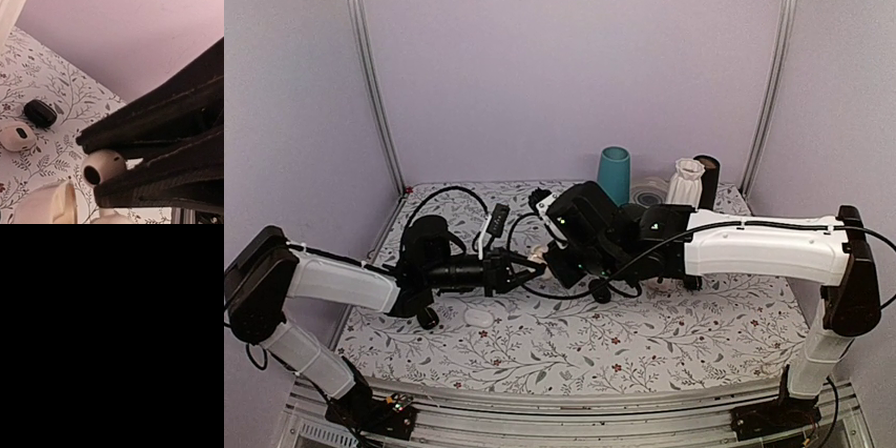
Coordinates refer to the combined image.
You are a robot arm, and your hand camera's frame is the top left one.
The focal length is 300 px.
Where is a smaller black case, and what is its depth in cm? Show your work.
Location: (40, 113)
Endpoints: (28, 101), (51, 125)
Size in the image = √((51 − 28)² + (125 − 101)²) = 33 px
Real size ≈ 5.4 cm
Distance = focal length × real size ÷ size in the image = 300 × 5.4 ÷ 33 = 49.1 cm
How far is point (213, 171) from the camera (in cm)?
8.8
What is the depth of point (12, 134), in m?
0.383
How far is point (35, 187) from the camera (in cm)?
36.7
